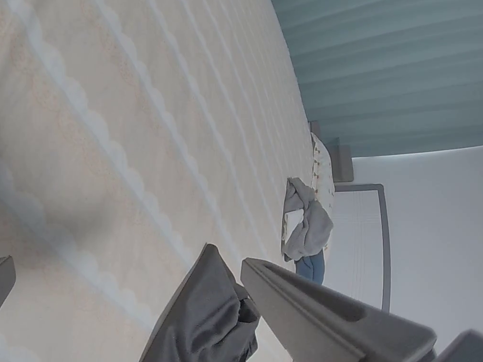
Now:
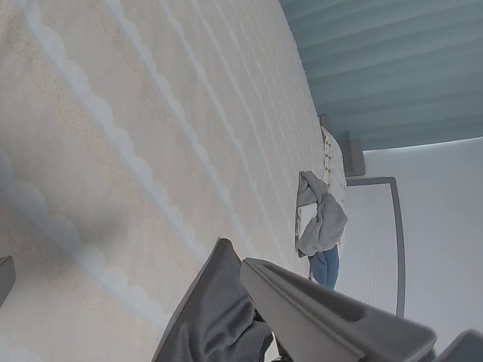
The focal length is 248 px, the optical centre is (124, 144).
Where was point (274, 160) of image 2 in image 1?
[262, 168]
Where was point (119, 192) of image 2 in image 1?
[112, 202]
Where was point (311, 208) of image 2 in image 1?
[298, 214]
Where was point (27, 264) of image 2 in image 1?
[27, 269]
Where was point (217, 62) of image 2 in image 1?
[209, 74]
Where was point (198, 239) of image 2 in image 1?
[185, 245]
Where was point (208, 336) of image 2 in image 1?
[194, 337]
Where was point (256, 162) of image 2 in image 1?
[244, 171]
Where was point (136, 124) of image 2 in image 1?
[129, 137]
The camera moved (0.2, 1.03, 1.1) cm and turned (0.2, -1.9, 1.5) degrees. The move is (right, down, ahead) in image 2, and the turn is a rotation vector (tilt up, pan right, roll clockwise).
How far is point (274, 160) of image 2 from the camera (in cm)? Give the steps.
Match in image 1: (262, 168)
Lens distortion: too large to triangulate
Depth by eye ≈ 43.5 cm
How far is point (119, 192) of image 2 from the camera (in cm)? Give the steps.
Match in image 1: (112, 202)
Lens distortion: small
With the camera's turn undone = (112, 202) rotated by (-0.2, 1.9, -1.5) degrees = (122, 203)
Disparity in y = 203 − 192 = 11 px
Pixels from centre = 203 − 144 = 59 px
Depth = (focal length × move down − pixels from centre × move ahead) / disparity = (248 × 1.03 − 59 × 1.1) / 11 = (255.44 − 64.9) / 11 = 190.54 / 11 = 17.3 cm
